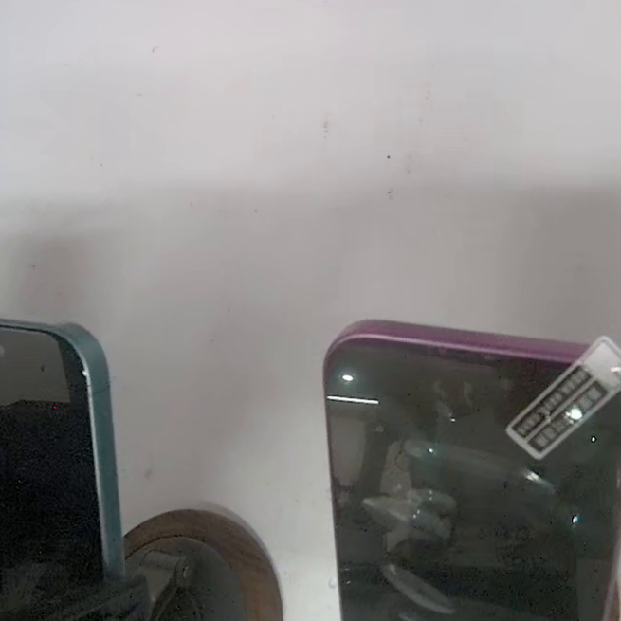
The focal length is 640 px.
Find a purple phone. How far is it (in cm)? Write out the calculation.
Pixel: (475, 533)
Edges: (336, 537), (614, 579)
Span in pixels = √((614 − 336)² + (579 − 537)²) = 281 px
Actual span ≈ 7.0 cm
Distance from the camera = focal length × actual span ÷ span in pixels = 640 × 7.0 ÷ 281 = 15.9 cm
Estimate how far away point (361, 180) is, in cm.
32.2
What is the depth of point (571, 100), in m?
0.308
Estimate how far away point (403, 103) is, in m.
0.331
